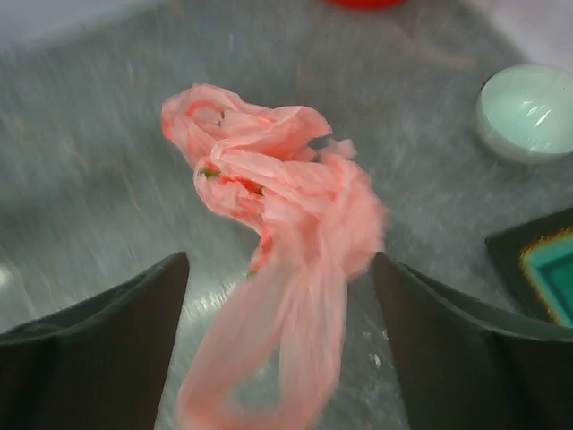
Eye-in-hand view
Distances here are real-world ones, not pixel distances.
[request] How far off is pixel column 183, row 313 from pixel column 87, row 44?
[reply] 45.1 cm
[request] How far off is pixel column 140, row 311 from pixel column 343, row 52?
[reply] 47.0 cm
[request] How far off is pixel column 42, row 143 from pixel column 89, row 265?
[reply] 20.1 cm
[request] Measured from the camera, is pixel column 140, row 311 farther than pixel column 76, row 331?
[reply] yes
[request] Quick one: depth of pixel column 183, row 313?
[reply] 35.8 cm
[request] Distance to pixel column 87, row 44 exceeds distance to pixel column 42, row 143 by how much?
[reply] 7.0 cm
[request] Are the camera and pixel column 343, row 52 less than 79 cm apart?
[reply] yes
